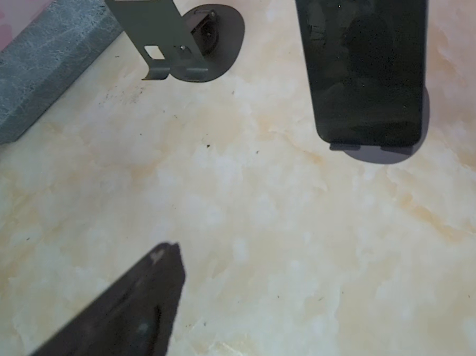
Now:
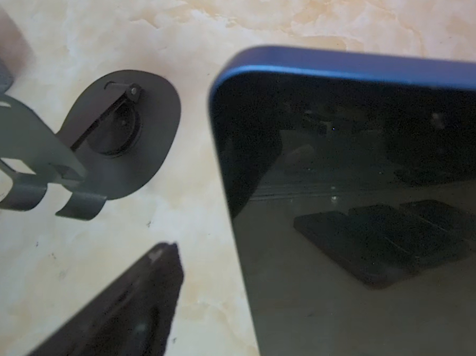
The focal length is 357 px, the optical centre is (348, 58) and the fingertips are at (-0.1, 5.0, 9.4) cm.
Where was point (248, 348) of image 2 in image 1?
[304, 152]
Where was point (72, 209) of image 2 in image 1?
[189, 77]
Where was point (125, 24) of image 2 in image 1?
out of view
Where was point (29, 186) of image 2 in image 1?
[160, 68]
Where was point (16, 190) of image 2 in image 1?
[151, 71]
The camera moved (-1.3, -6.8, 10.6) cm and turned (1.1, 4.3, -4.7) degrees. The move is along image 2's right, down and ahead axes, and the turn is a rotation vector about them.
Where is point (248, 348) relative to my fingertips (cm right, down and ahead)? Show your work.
Match in image 1: (304, 152)
Lens distortion: small
Without the rotation = (304, 152) rotated by (-1.1, -4.3, 4.7) degrees = (268, 156)
Shift in y = 156 − 348 = -192 px
Pixels from centre = 156 − 58 = 98 px
Depth = (focal length × move down − pixels from centre × move ahead) ÷ shift = (357 × (-6.8) − 98 × 10.6) ÷ (-192) = (-2427.6 − 1038.8) ÷ (-192) = -3466.4 ÷ (-192) = 18.1 cm
Right of the camera ≈ -5.1 cm
Down from the camera ≈ 13.8 cm
Offset = (right, down, depth) − fingertips = (-5.1, 13.8, 18.1) − (-0.1, 5.0, 9.4) = (-5.0, 8.8, 8.7) cm
Would the fingertips close on that exact spot? no
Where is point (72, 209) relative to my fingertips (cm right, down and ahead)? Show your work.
Match in image 1: (189, 77)
Lens distortion: small
Without the rotation = (189, 77) rotated by (-1.1, -4.3, 4.7) degrees = (154, 70)
Shift in y = 70 − 209 = -139 px
Pixels from centre = 70 − 58 = 12 px
Depth = (focal length × move down − pixels from centre × move ahead) ÷ shift = (357 × (-6.8) − 12 × 10.6) ÷ (-139) = (-2427.6 − 127.2) ÷ (-139) = -2554.8 ÷ (-139) = 18.4 cm
Right of the camera ≈ -14.3 cm
Down from the camera ≈ 7.3 cm
Offset = (right, down, depth) − fingertips = (-14.3, 7.3, 18.4) − (-0.1, 5.0, 9.4) = (-14.2, 2.3, 9.0) cm
Would the fingertips close on that exact spot? no
